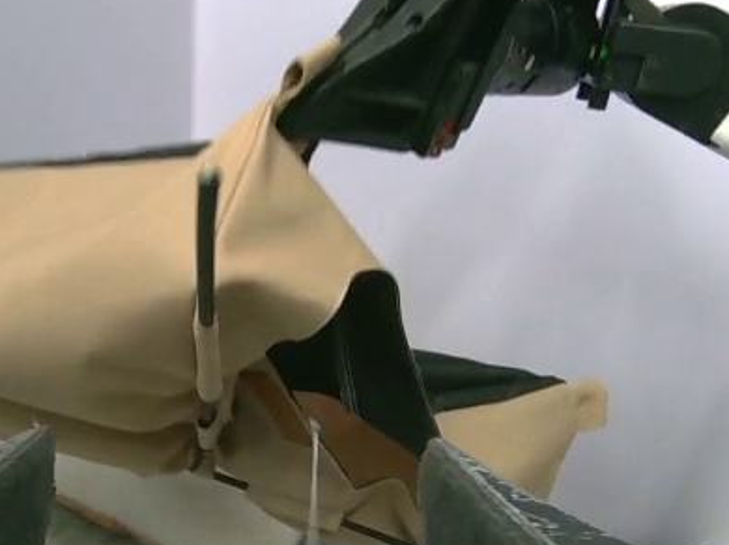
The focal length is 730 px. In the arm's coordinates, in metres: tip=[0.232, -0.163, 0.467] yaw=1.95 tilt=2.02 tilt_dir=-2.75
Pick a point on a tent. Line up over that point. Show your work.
Tent: pixel (40, 314)
Spot straight below the gripper: below the picture
Gap right in the picture ≈ -0.100 m
Gap up in the picture ≈ 0.194 m
Picture right, in the arm's axes = (cos(yaw), sin(yaw)) = (cos(1.95), sin(1.95)) = (-0.370, 0.929)
Picture up, in the arm's axes = (-sin(yaw), cos(yaw)) = (-0.929, -0.370)
Move = gap right * picture right + gap up * picture up = -0.100 * (-0.370, 0.929) + 0.194 * (-0.929, -0.370) = (-0.143, -0.165) m
New position = tip + move = (0.232, -0.163) + (-0.143, -0.165) = (0.089, -0.328) m
Length of the move = sqrt((-0.143)^2 + (-0.165)^2) = 0.218 m
Lined up already (within 0.02 m)? 0.218 >= 0.02, so no
